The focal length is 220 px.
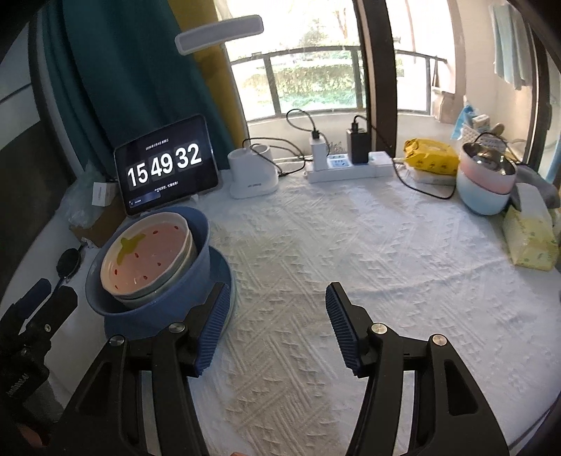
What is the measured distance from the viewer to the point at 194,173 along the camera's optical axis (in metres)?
0.430

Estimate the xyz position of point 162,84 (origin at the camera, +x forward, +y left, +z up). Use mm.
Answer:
(341, 248, 313)

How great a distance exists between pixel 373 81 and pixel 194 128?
1.419ft

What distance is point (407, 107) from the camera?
1570 mm

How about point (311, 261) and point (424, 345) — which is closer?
point (424, 345)

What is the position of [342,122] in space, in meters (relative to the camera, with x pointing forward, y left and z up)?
(1.605, -0.545, 0.897)

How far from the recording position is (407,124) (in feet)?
4.926

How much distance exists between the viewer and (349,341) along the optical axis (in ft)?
0.256

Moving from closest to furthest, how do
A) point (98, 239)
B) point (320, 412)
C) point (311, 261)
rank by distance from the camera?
point (320, 412)
point (311, 261)
point (98, 239)

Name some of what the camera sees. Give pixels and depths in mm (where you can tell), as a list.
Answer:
- tablet clock (166,165): 417 mm
- tissue pack (530,237)
- power strip (350,168): 393 mm
- yellow packet (431,156): 319 mm

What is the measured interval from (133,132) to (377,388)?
0.608 meters

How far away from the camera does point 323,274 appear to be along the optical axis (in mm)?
259

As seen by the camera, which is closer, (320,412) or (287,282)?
(320,412)

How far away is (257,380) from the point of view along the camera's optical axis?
17.6cm

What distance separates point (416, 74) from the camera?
1307 mm

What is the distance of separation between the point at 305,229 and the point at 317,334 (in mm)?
161

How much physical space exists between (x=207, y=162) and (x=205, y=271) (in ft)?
1.016

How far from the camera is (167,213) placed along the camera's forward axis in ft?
0.778
